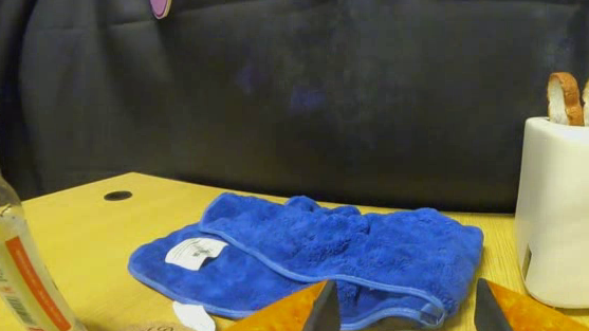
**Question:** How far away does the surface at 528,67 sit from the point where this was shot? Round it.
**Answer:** The surface at 528,67 sits about 0.33 m away.

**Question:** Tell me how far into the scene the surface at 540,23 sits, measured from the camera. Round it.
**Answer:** Approximately 0.30 m.

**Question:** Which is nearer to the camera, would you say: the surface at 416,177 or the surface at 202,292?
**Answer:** Should be the surface at 202,292.

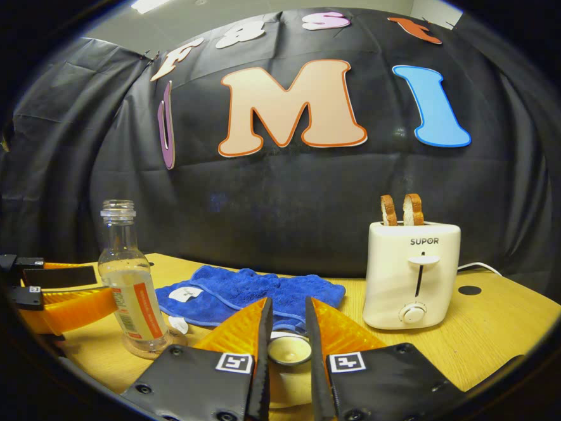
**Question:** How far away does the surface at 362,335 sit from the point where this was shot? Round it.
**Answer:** The surface at 362,335 sits about 0.08 m away.

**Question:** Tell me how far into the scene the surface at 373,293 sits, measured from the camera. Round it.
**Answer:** Approximately 0.23 m.

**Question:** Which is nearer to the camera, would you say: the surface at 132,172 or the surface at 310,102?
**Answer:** Should be the surface at 310,102.

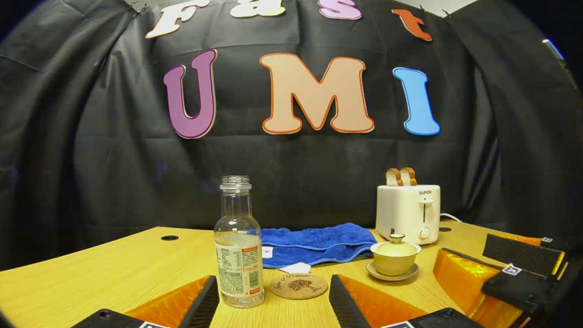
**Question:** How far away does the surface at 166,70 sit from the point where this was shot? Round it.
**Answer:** The surface at 166,70 sits about 0.66 m away.

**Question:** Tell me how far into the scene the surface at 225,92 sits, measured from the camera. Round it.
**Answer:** Approximately 0.63 m.

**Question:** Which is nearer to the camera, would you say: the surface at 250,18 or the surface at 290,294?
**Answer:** Should be the surface at 290,294.

